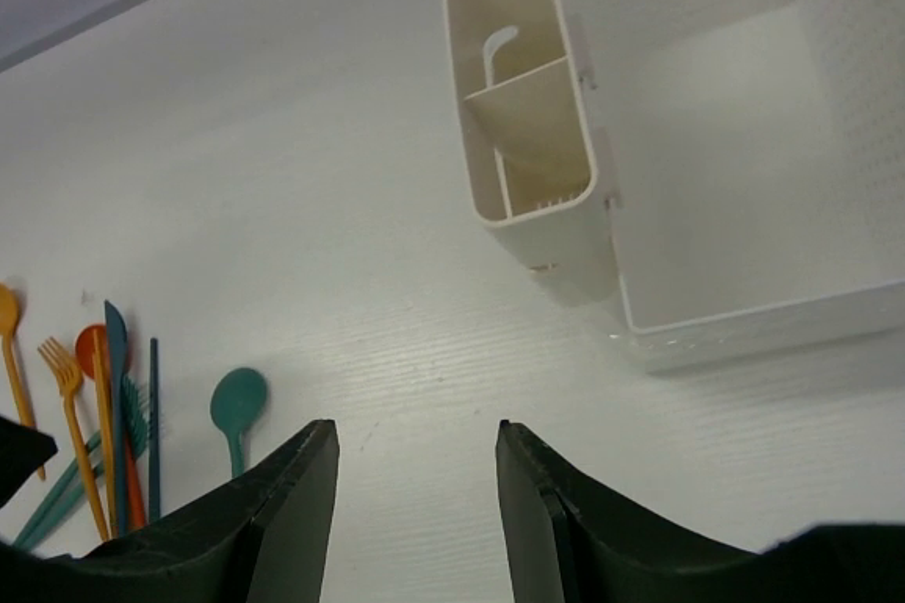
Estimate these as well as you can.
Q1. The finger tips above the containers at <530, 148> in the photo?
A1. No.

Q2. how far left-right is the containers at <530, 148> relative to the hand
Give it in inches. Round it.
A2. Right 2 inches.

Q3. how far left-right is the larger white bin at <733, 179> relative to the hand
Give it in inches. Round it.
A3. Right 6 inches.

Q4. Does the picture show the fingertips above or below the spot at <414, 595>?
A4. Above.

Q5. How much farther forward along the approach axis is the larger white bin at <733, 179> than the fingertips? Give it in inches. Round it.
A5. Approximately 8 inches.

